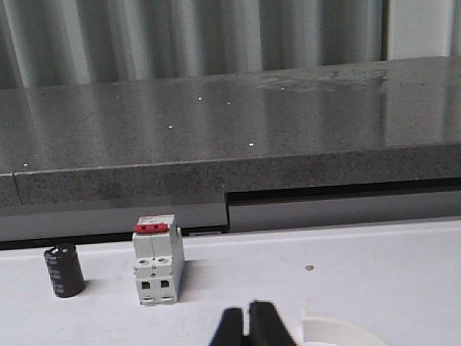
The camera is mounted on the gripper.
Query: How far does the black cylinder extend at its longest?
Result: Maybe 2.1 inches.
